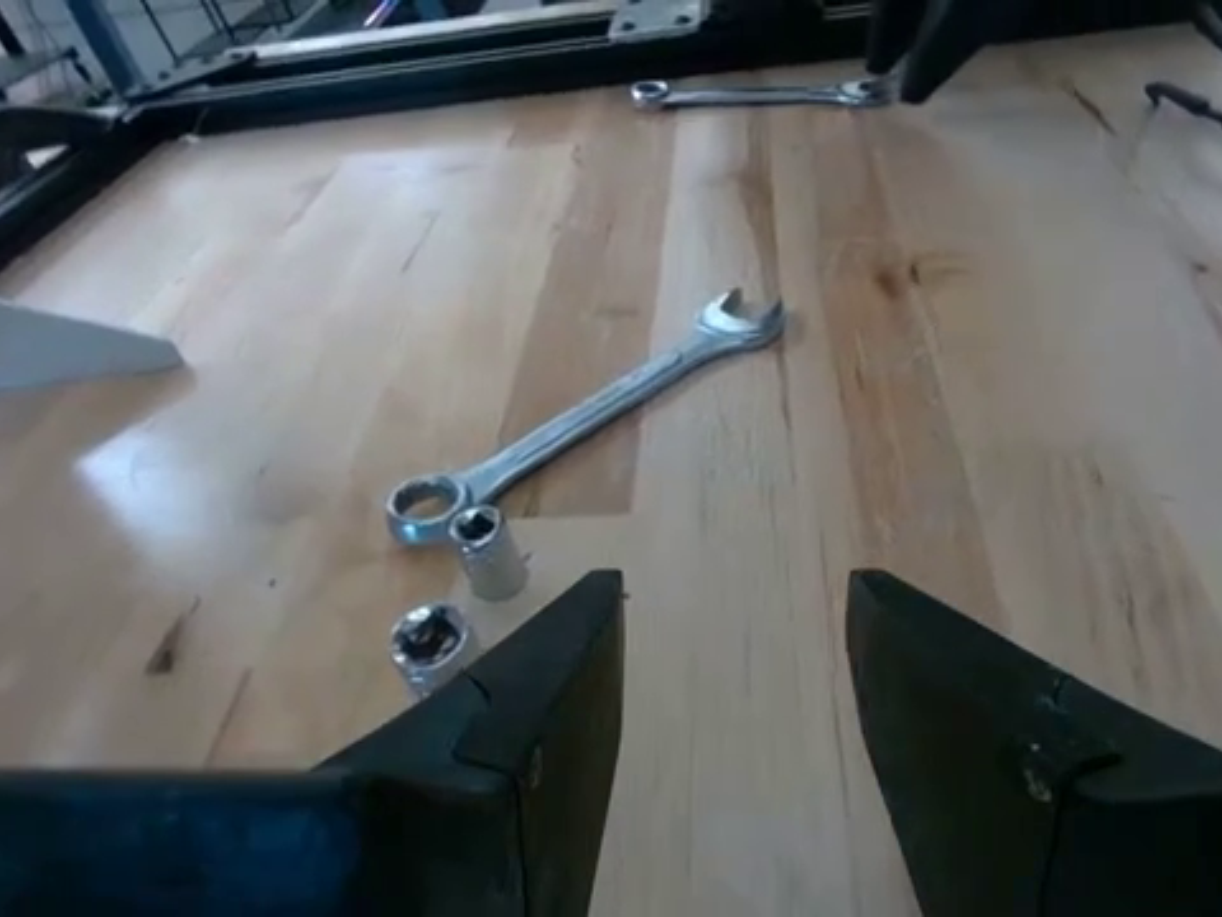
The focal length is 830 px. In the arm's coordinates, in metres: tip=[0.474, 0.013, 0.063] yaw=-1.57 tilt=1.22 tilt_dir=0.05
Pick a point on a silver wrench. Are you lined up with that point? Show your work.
Silver wrench: pixel (579, 434)
Where the gripper would land if lowered straight down: (778, 838)
Error right in the image ≈ -0.046 m
Error up in the image ≈ 0.117 m
Image right, in the arm's axes = (cos(yaw), sin(yaw)) = (cos(-1.57), sin(-1.57)) = (0.001, -1.000)
Image up, in the arm's axes = (-sin(yaw), cos(yaw)) = (1.000, 0.001)
Move = error right × image right + error up × image up = -0.046 × (0.001, -1.000) + 0.117 × (1.000, 0.001) = (0.117, 0.046) m
New position = tip + move = (0.474, 0.013) + (0.117, 0.046) = (0.591, 0.059) m
Distance to move = √(0.117² + 0.046²) = 0.126 m
Lined up (within 0.02 m)? 0.126 ≥ 0.02, so no
